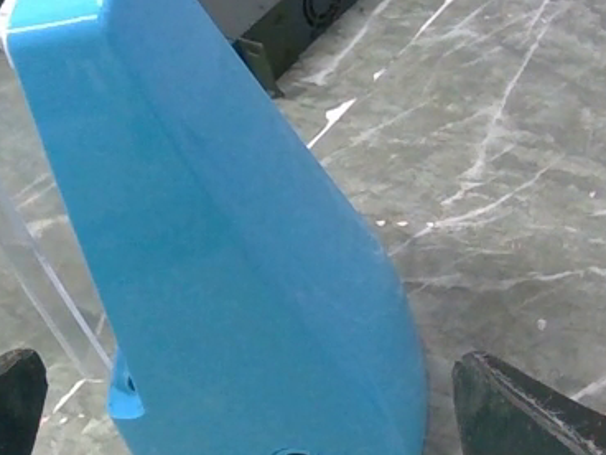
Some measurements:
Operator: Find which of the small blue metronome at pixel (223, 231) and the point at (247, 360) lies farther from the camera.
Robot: the point at (247, 360)
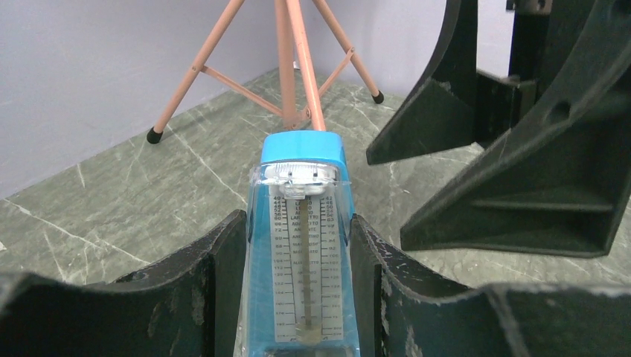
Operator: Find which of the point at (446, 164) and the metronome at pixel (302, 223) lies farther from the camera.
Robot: the point at (446, 164)
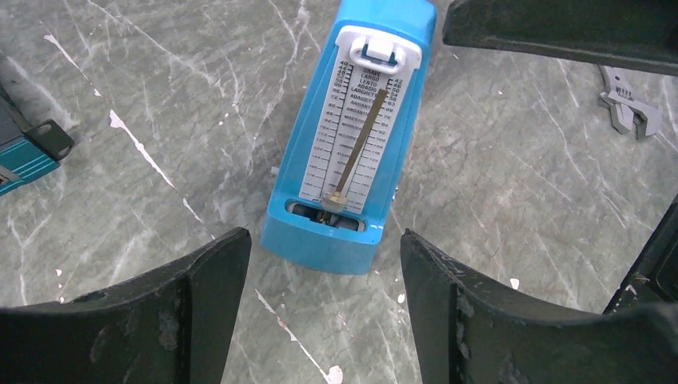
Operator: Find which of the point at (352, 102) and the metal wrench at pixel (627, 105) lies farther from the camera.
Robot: the metal wrench at pixel (627, 105)
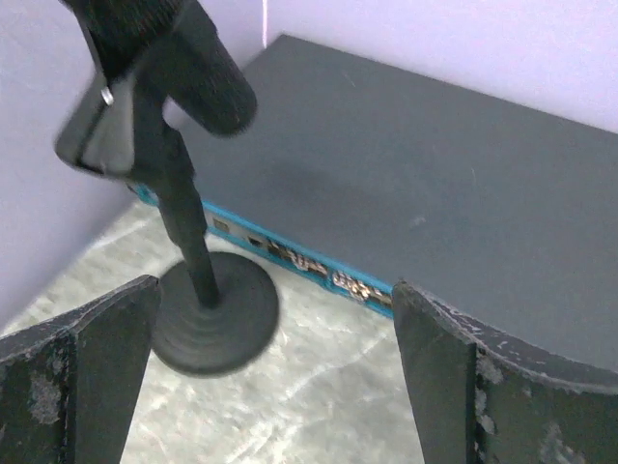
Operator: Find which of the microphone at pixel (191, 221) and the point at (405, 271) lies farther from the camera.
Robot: the point at (405, 271)
